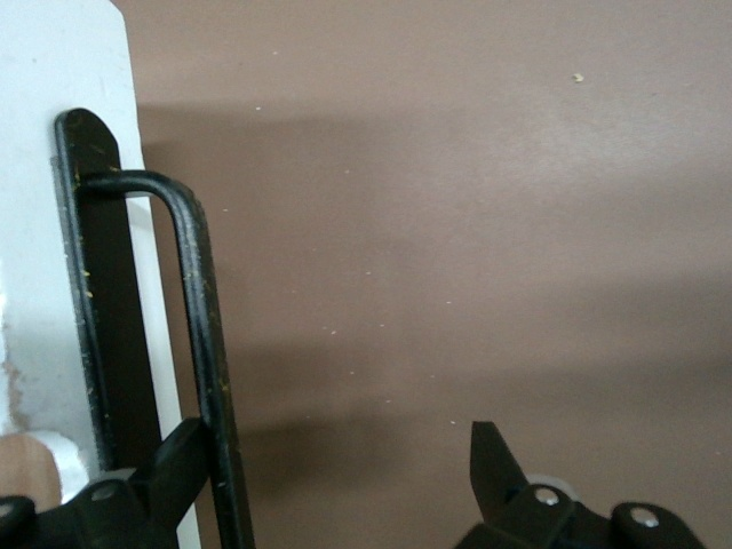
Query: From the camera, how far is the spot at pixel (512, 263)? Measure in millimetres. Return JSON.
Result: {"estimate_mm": 288}
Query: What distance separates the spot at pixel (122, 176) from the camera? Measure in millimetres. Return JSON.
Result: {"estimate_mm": 152}
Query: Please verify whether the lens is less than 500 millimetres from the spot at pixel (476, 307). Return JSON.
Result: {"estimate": true}
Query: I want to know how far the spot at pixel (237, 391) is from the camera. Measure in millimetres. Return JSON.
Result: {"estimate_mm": 299}
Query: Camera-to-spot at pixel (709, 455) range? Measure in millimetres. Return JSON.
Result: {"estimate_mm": 288}
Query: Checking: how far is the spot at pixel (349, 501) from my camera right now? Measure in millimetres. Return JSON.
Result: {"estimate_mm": 299}
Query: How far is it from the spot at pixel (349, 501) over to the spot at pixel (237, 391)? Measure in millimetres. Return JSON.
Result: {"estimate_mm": 106}
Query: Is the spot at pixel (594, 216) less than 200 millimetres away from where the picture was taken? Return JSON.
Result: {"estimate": false}
